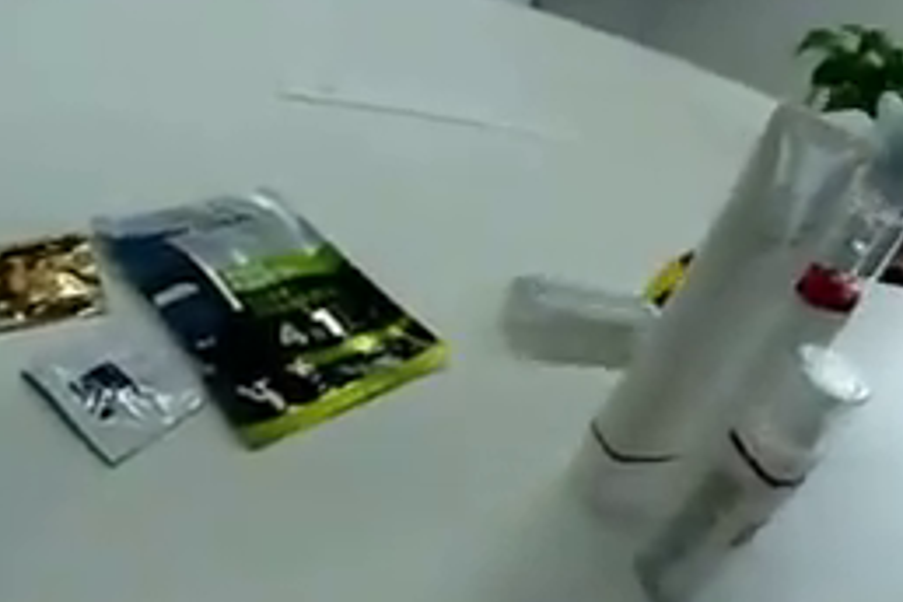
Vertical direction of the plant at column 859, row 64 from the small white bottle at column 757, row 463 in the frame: up
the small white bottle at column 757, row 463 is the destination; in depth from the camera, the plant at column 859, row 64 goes closer
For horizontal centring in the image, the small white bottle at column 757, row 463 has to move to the left.
